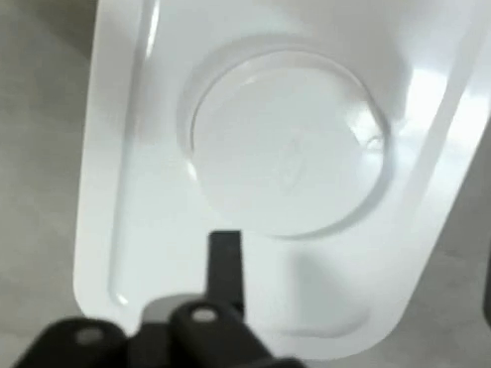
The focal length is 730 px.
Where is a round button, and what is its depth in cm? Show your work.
Location: (291, 144)
Edge pixels: (200, 185), (371, 104)
Size in the image = √((371 − 200)² + (185 − 104)²) = 189 px
Physical size ≈ 5.0 cm
Distance from the camera = focal length × physical size / size in the image = 730 × 5.0 / 189 = 19.3 cm
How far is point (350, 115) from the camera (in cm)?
19.1
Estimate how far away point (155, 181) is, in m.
0.202
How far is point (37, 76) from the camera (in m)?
0.356
